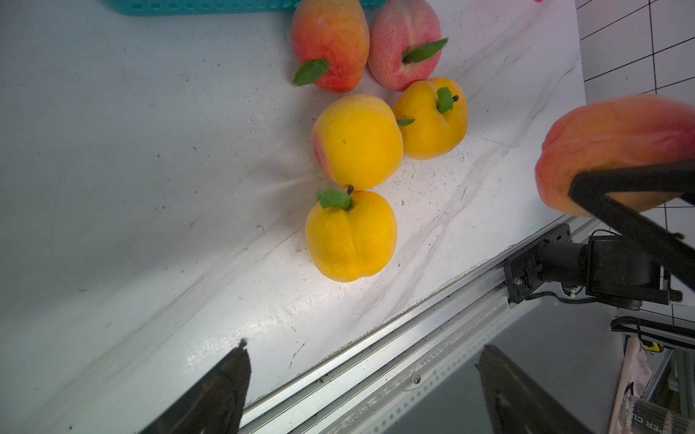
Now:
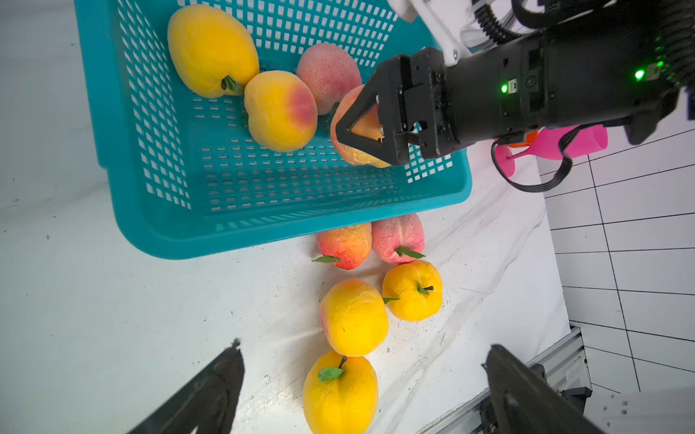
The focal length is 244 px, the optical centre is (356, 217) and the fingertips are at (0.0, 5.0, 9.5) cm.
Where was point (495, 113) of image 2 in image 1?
out of view
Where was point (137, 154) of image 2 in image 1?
out of view
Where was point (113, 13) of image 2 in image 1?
out of view
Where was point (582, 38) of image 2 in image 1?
out of view
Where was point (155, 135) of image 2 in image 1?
out of view
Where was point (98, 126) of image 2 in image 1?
out of view
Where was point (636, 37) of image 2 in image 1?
out of view
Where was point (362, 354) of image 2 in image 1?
[372, 185]
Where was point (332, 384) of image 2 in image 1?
[338, 213]
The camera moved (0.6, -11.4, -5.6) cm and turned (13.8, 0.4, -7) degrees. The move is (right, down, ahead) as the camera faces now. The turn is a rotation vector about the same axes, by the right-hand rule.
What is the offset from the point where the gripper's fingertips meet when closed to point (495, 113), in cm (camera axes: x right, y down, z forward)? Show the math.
In image 1: out of view, so can't triangulate
Depth ~ 15.4 cm
Right of the camera ~ 8.7 cm
Down from the camera ~ -6.1 cm
Offset = (right, down, depth) - fingertips = (8.7, -6.1, 15.4) - (0.0, 5.0, 9.5) = (8.7, -11.1, 5.9) cm
Between the fingers? no
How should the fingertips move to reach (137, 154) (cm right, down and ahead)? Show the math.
In image 1: out of view, so can't triangulate
Depth ~ 16.5 cm
Right of the camera ~ -14.9 cm
Down from the camera ~ -4.0 cm
Offset = (right, down, depth) - fingertips = (-14.9, -4.0, 16.5) - (0.0, 5.0, 9.5) = (-14.9, -9.0, 7.0) cm
Between the fingers? no
